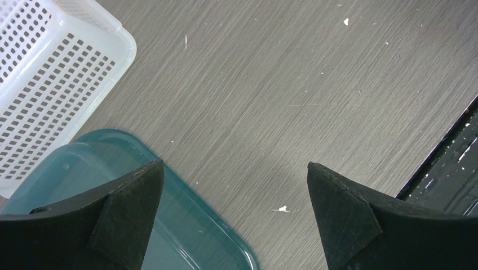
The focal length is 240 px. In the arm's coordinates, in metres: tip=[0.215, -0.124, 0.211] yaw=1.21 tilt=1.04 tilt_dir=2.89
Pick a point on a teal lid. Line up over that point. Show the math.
Teal lid: pixel (194, 242)
Where the gripper would land: (262, 170)
Offset right in the picture ≈ -0.098 m
Offset up in the picture ≈ -0.100 m
Picture right, in the arm's axes = (cos(yaw), sin(yaw)) = (cos(1.21), sin(1.21)) = (0.353, 0.936)
Picture up, in the arm's axes = (-sin(yaw), cos(yaw)) = (-0.936, 0.353)
Move = offset right × picture right + offset up × picture up = -0.098 × (0.353, 0.936) + (-0.100) × (-0.936, 0.353) = (0.059, -0.127) m
New position = tip + move = (0.215, -0.124) + (0.059, -0.127) = (0.274, -0.251) m
Distance to move = √(0.059² + (-0.127)²) = 0.140 m
Lined up before the move (within 0.02 m)? 0.140 ≥ 0.02, so no
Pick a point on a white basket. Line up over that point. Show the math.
White basket: pixel (69, 46)
Where the gripper would land: (262, 170)
Offset right in the picture ≈ -0.249 m
Offset up in the picture ≈ 0.166 m
Picture right, in the arm's axes = (cos(yaw), sin(yaw)) = (cos(1.21), sin(1.21)) = (0.353, 0.936)
Picture up, in the arm's axes = (-sin(yaw), cos(yaw)) = (-0.936, 0.353)
Move = offset right × picture right + offset up × picture up = -0.249 × (0.353, 0.936) + 0.166 × (-0.936, 0.353) = (-0.243, -0.174) m
New position = tip + move = (0.215, -0.124) + (-0.243, -0.174) = (-0.028, -0.298) m
Distance to move = √((-0.243)² + (-0.174)²) = 0.299 m
Lined up before the move (within 0.02 m)? 0.299 ≥ 0.02, so no
